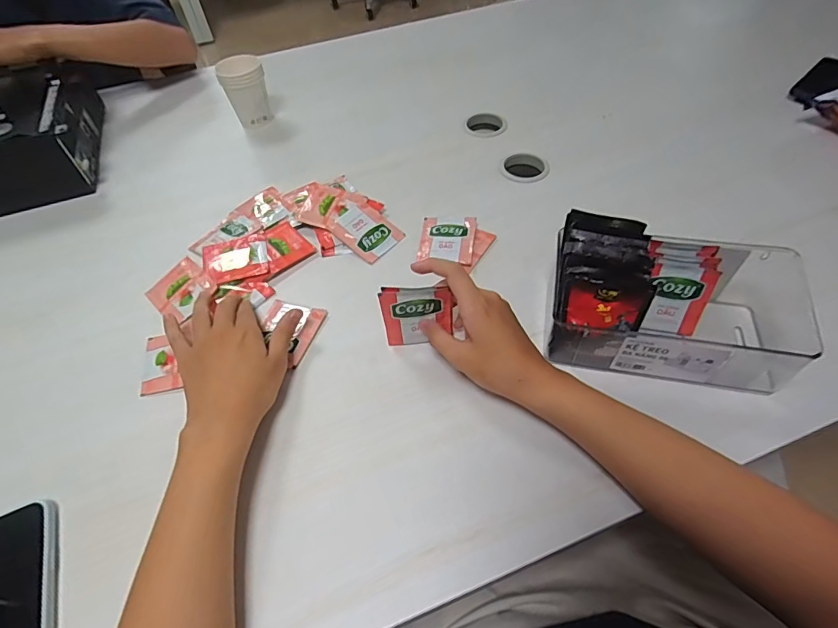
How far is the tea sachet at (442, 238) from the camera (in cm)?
55.2
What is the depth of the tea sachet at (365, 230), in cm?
56.4
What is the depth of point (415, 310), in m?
0.435
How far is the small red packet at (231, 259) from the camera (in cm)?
53.9
